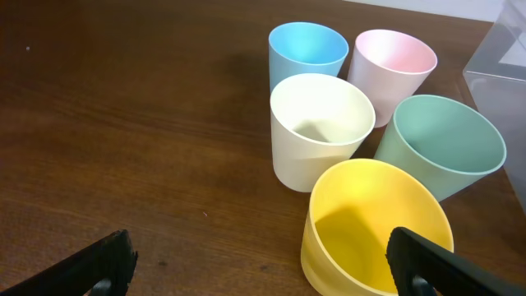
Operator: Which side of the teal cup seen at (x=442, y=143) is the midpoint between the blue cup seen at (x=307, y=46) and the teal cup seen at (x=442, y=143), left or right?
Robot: left
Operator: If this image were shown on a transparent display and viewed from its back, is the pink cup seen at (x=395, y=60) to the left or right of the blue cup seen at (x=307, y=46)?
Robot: left
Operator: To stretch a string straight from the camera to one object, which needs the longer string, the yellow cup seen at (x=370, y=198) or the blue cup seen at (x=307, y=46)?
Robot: the blue cup
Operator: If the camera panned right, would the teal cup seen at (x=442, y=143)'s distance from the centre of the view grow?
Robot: no
